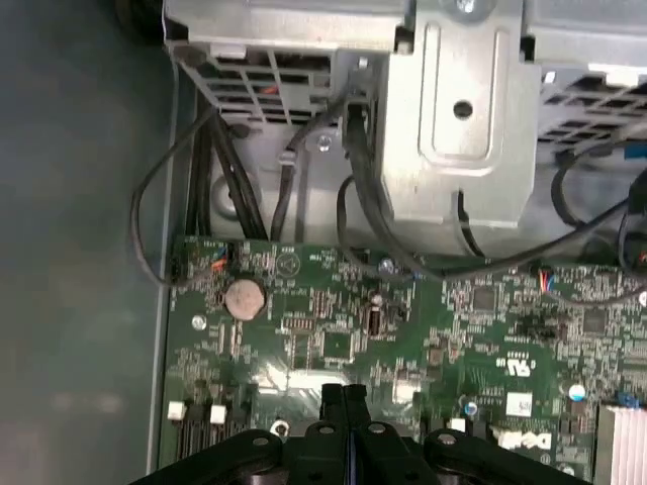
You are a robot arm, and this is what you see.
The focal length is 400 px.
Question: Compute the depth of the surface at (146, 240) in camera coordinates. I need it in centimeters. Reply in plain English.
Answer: Close to 18.1 centimetres.

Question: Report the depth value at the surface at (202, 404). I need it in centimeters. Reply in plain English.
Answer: About 19.2 centimetres.

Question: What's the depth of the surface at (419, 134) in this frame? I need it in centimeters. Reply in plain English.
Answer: Depth: 12.5 centimetres.

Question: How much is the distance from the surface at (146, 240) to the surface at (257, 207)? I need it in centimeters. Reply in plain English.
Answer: Best guess: 6.1 centimetres.

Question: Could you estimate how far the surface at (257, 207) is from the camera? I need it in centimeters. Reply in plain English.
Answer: The depth is 21.8 centimetres.

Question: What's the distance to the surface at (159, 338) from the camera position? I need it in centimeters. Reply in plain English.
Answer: Its depth is about 20.1 centimetres.

